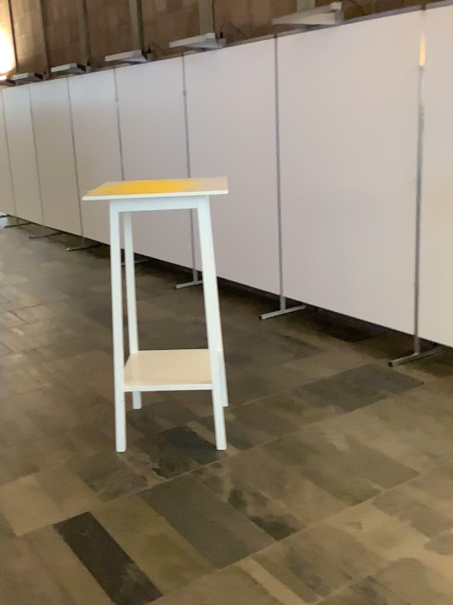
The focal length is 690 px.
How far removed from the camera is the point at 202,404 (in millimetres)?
3535

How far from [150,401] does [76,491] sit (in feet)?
2.97

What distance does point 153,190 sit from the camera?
9.86ft

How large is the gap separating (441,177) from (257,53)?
171 centimetres

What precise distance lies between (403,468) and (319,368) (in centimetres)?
116

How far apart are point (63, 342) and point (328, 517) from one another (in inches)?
100

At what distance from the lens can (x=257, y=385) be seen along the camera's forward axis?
384 centimetres

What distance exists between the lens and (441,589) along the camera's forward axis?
220 centimetres

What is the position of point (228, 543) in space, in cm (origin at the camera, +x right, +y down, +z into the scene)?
(1, 85, 246)

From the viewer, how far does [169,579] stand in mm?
2286

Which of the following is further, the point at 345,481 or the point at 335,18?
the point at 335,18

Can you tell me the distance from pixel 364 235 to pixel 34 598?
9.43 feet

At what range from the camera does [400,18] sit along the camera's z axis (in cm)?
374

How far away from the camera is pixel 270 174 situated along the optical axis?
4.85 meters

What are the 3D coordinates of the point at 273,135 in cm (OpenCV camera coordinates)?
(33, -116, 474)

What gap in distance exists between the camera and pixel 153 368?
3.15 metres

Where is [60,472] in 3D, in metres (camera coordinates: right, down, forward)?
(-0.72, 0.73, 2.97)

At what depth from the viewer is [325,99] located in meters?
4.30

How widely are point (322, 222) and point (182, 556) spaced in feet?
8.83
